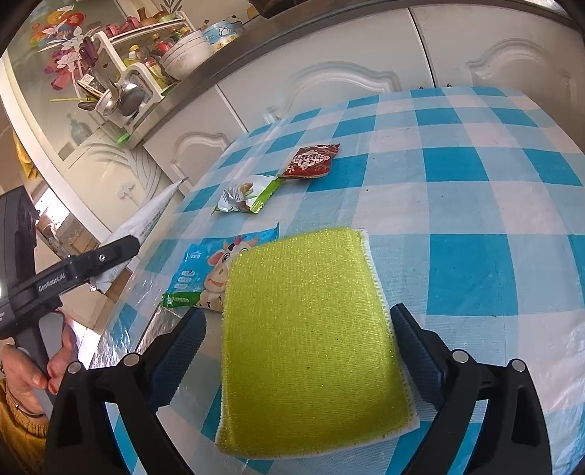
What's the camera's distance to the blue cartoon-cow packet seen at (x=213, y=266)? Estimated at 0.186 meters.
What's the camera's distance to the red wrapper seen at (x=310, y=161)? Estimated at 0.226 meters.
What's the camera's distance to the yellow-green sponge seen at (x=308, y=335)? Estimated at 0.101 meters.
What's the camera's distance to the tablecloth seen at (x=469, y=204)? Estimated at 0.131 meters.
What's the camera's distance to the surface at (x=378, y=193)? Estimated at 0.180 meters.
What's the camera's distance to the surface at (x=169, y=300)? Estimated at 0.183 meters.
